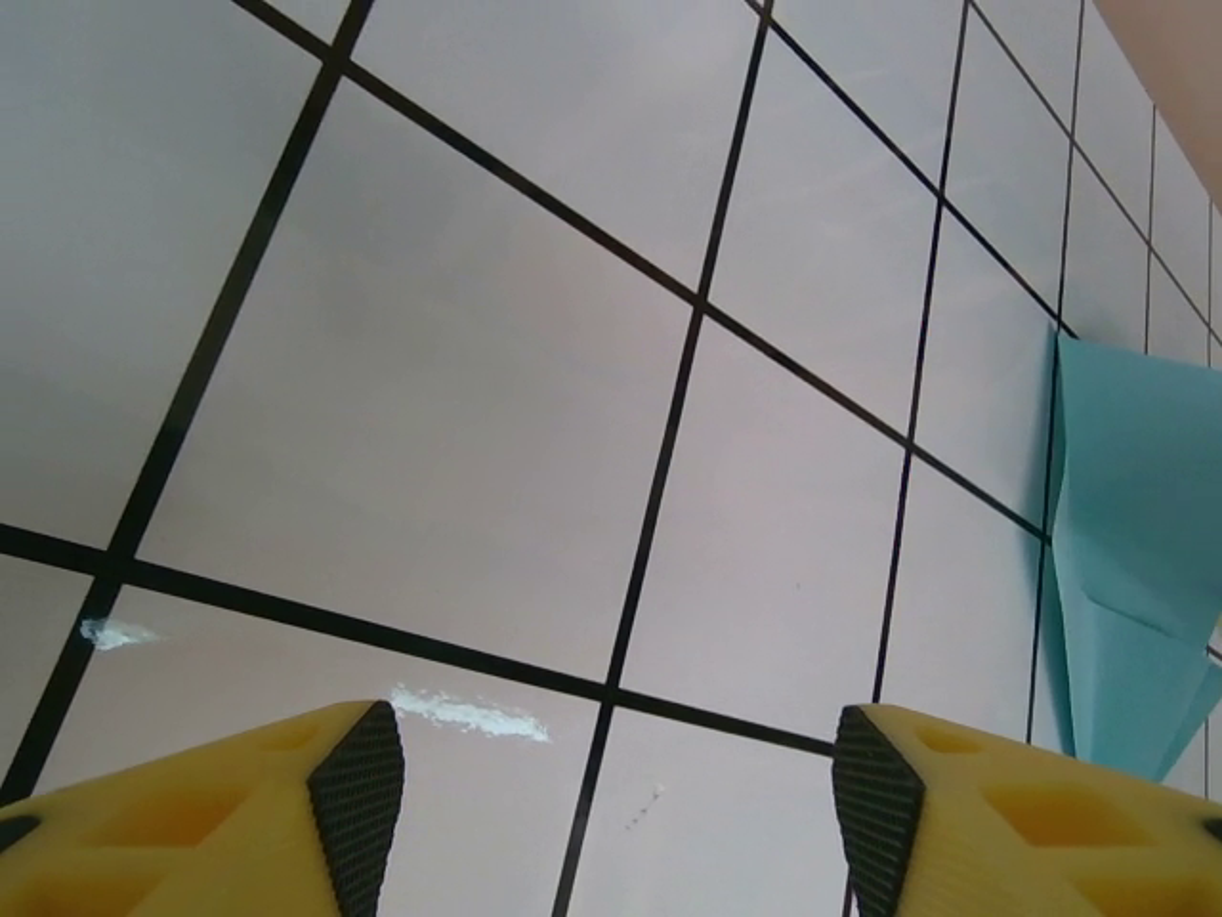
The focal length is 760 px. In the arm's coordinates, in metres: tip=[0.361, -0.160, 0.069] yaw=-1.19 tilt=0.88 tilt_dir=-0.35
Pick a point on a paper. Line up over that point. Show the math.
Paper: pixel (1138, 497)
Going straight down, the gripper lands at: (411, 682)
Offset right in the picture ≈ 0.310 m
Offset up in the picture ≈ 0.053 m
Picture right, in the arm's axes = (cos(yaw), sin(yaw)) = (cos(-1.19), sin(-1.19)) = (0.372, -0.928)
Picture up, in the arm's axes = (-sin(yaw), cos(yaw)) = (0.928, 0.372)
Move = offset right × picture right + offset up × picture up = 0.310 × (0.372, -0.928) + 0.053 × (0.928, 0.372) = (0.165, -0.268) m
New position = tip + move = (0.361, -0.160) + (0.165, -0.268) = (0.526, -0.428) m
Length of the move = √(0.165² + (-0.268)²) = 0.315 m
Lined up before the move (within 0.02 m)? 0.315 ≥ 0.02, so no
